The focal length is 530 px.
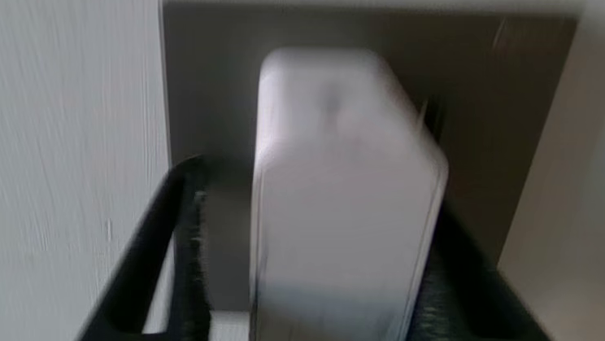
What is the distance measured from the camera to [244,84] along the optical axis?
0.418ft

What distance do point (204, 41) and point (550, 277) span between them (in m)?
0.126

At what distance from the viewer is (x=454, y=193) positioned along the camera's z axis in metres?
0.143

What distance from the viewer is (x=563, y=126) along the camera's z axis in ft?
0.477

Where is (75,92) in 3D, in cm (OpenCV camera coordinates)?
(-5.8, -2.0, 13.0)

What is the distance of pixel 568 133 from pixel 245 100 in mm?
85

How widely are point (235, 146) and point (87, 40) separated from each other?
1.72 inches

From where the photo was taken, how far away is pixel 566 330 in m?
0.182

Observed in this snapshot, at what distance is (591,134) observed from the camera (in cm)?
14.8

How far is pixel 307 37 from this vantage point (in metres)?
0.123

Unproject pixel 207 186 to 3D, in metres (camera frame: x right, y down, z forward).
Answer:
(-0.025, 0.004, 0.138)

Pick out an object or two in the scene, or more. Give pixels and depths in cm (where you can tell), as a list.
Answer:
- adapter (337, 224)
- wall socket (525, 102): 13.3 cm

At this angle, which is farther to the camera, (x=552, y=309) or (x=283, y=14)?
(x=552, y=309)

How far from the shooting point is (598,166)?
15.3cm

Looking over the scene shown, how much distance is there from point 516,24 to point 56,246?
134mm

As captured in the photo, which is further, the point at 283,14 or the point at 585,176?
the point at 585,176

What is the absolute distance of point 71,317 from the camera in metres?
0.165
